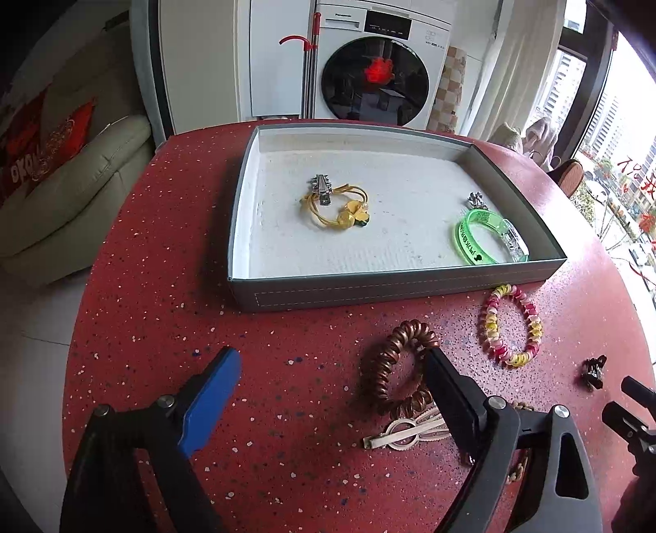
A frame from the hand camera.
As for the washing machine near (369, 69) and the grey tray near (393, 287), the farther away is the washing machine.
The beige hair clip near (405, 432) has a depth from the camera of 11.4 centimetres.
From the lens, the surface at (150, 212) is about 20.3 centimetres away.
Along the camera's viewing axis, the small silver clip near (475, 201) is 22.6 centimetres out.
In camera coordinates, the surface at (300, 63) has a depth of 77.5 centimetres.
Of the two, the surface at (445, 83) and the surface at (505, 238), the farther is the surface at (445, 83).
